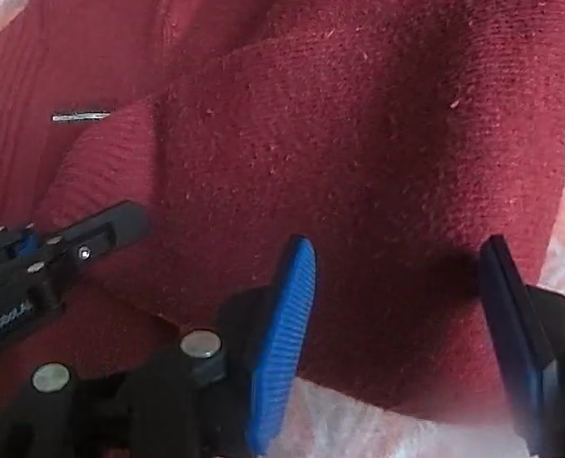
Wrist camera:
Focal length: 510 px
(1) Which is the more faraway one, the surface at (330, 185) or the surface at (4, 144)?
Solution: The surface at (4, 144).
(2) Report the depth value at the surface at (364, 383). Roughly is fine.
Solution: 15 centimeters.
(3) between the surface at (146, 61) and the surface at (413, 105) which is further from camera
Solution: The surface at (146, 61).
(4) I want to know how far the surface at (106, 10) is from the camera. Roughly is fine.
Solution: 32 centimeters.
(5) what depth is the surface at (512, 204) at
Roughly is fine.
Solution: 13 centimeters.
